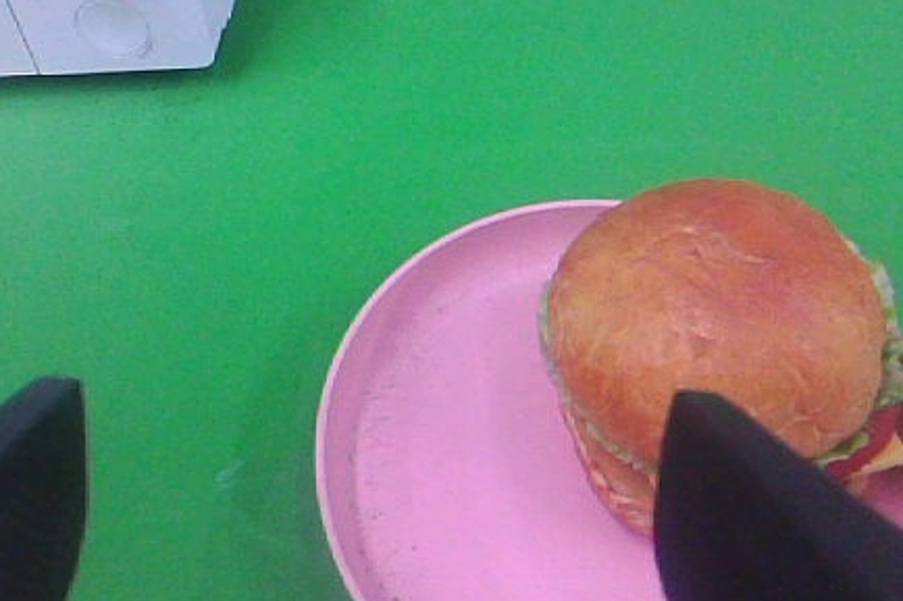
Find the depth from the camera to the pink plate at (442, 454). approx. 371 millimeters
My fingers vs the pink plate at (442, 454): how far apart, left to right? 27 millimeters right
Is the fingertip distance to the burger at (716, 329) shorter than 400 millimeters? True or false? true
